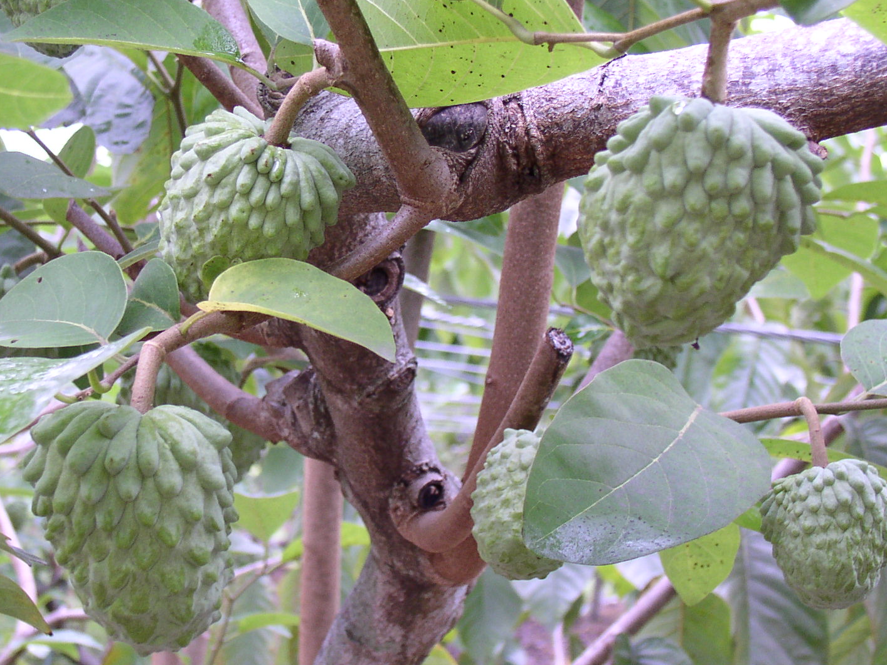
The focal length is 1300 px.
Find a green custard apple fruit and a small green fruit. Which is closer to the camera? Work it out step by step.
Green custard apple fruit: at (694, 212), depth ≈ 49.4 cm
Small green fruit: at (507, 509), depth ≈ 62.2 cm
Compare the depths: 49.4 < 62.2
Closer to the camera: green custard apple fruit
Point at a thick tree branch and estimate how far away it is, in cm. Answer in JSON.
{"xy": [618, 89], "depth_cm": 60.6}
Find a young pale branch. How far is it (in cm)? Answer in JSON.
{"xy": [349, 36], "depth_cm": 48.6}
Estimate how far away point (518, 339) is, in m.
0.82
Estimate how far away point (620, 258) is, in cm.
50.9
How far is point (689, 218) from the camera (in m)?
0.49
